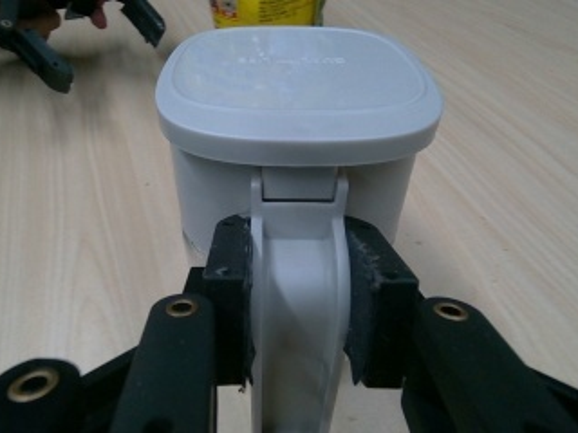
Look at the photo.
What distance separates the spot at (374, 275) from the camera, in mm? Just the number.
74
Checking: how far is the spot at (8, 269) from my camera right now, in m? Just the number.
0.199
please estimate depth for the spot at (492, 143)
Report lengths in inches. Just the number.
11.1
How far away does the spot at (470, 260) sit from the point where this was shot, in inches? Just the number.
8.5
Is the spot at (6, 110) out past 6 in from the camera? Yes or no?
yes
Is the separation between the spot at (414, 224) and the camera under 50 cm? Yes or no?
yes
